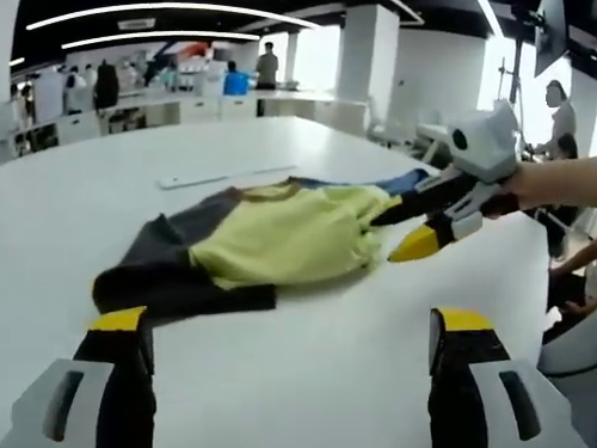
camera-to-point at x=244, y=5 minus camera-to-garment seen at x=278, y=237, in metres? Format: JSON
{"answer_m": 3.49}
Distance from camera: which is greater, the point at x=135, y=35 or the point at x=75, y=247? Format: JSON
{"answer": "point at x=135, y=35"}
Now find how far the garment seen at x=278, y=237 is from the point at x=119, y=245. Measure in metres. Format: JSON
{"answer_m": 0.20}
Could you estimate how far the point at x=269, y=36 is from the camera, in metres? Format: JSON
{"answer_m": 5.39}
Of the point at x=119, y=245 and the point at x=305, y=105, which one is farther from the camera? Format: JSON
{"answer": "point at x=305, y=105"}
The point at x=420, y=397 closer than 0.063 m to the lens? Format: JSON
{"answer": false}
If you measured straight from the point at x=244, y=5 to the point at x=305, y=105 with a ruler, what would you get, in metres? Format: JSON
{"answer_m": 3.42}
